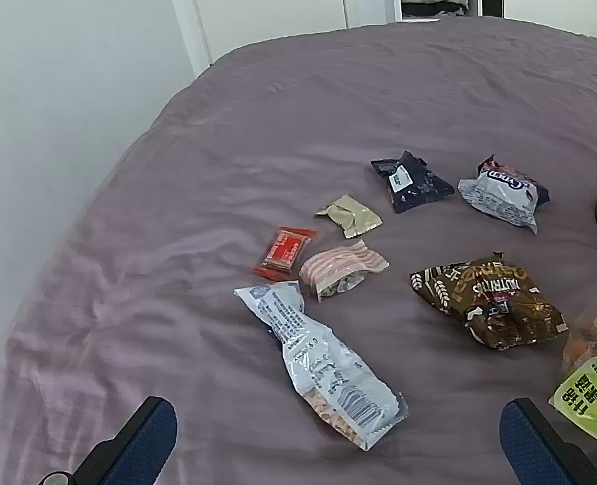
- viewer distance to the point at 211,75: 881 mm.
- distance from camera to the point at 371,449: 191 mm.
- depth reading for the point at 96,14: 1238 mm.
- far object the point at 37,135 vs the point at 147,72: The point at 147,72.
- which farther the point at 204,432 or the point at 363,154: The point at 363,154.
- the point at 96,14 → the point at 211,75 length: 915 mm.
